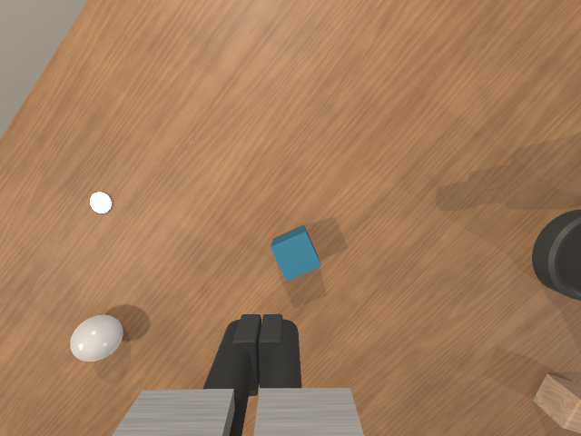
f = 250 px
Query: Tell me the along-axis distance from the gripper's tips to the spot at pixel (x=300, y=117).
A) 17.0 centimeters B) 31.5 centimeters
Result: A) 17.0 centimeters
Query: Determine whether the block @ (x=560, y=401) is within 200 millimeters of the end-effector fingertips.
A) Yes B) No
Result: B) No
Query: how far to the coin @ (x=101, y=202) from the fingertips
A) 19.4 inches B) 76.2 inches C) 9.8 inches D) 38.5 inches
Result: C) 9.8 inches
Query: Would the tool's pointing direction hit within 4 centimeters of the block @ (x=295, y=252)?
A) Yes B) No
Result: A) Yes
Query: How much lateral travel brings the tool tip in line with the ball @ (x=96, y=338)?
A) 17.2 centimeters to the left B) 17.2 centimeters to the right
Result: A) 17.2 centimeters to the left
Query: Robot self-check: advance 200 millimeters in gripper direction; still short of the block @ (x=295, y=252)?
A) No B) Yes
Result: A) No
